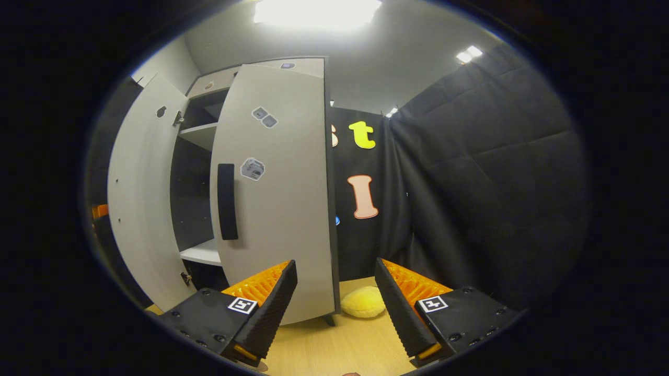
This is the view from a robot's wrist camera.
Please report the distance between the lens and the spot at pixel x=377, y=247. Use m. Number only. -> 1.019
Based on this photo, what's the distance between the spot at pixel x=246, y=227 and the spot at pixel x=456, y=260 (m)? Number only. -> 1.001
Hey, which is nearer the camera, the spot at pixel x=272, y=123 or the spot at pixel x=430, y=300? -> spot at pixel x=430, y=300
Work out how far the spot at pixel x=246, y=227 is from the camera's viewpoint. Use m. Number only. -> 0.290
the depth at the spot at pixel x=223, y=86 (m)? Number only. -> 0.363
how far away is the spot at pixel x=377, y=247 from the spot at pixel x=223, y=86
Use m. Number only. -> 1.240
What's the range from the camera to the spot at pixel x=349, y=289 (m)? Number only. -> 0.813
